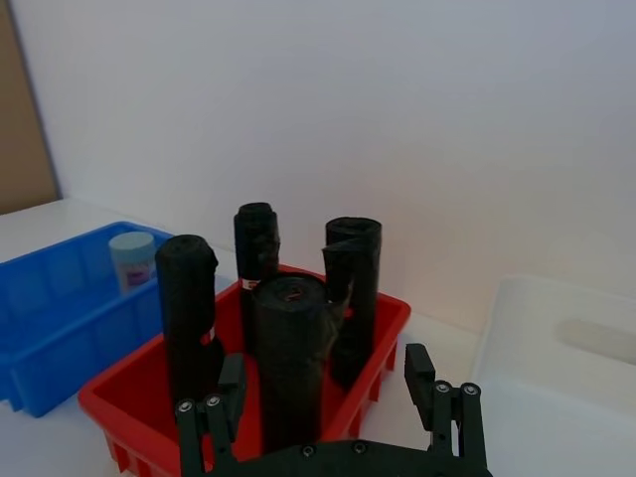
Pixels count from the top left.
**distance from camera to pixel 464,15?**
I'd estimate 35 centimetres.

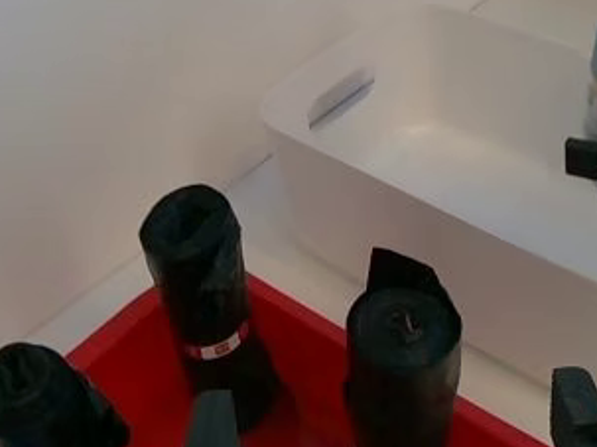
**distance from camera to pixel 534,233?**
I'd estimate 57 centimetres.

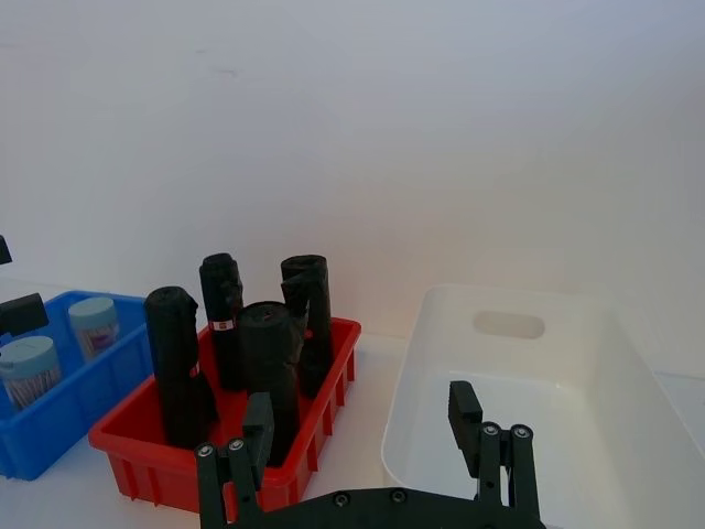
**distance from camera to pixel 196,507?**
I'd estimate 36 centimetres.

